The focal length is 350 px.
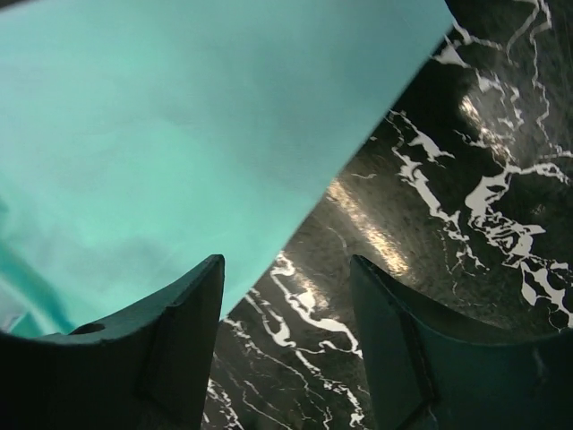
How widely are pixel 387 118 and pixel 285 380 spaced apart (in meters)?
0.238

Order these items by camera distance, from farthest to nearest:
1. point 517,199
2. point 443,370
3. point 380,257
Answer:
1. point 380,257
2. point 517,199
3. point 443,370

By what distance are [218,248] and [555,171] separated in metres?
0.197

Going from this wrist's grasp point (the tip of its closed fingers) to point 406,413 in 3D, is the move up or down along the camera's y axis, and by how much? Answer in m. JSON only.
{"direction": "down", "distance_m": 0.026}

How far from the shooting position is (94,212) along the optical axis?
10.38 inches

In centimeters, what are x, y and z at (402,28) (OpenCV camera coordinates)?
(5.0, -8.5, 15.5)

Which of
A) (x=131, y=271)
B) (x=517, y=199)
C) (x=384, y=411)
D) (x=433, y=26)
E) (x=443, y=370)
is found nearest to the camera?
(x=443, y=370)

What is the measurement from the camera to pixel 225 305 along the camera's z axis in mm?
268

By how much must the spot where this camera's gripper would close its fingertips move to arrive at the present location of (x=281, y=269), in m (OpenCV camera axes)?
(-0.004, 0.016, 0.101)

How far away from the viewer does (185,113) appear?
201 mm

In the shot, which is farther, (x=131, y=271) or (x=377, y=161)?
(x=131, y=271)

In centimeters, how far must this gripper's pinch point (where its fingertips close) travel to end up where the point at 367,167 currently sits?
8.1

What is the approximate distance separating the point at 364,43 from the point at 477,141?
0.239ft

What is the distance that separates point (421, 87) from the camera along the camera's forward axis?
0.169 metres

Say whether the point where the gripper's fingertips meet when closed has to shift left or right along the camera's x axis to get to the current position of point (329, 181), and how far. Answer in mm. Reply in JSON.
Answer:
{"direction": "right", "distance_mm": 24}

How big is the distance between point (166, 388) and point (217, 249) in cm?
16.3

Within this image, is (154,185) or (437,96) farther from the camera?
(154,185)

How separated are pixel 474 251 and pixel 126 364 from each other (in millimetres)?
191

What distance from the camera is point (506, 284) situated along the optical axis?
0.659 ft

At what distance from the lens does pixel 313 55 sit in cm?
17.0

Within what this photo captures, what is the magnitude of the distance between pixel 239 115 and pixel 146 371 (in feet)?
0.493

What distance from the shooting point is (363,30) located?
158mm

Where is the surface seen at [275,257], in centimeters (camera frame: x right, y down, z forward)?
(-1.0, 2.7, 24.2)

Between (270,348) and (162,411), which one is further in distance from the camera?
(270,348)

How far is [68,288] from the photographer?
31.6 centimetres

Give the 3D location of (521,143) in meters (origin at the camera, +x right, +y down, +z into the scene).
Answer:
(0.111, -0.036, 0.166)

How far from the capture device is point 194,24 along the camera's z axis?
179mm
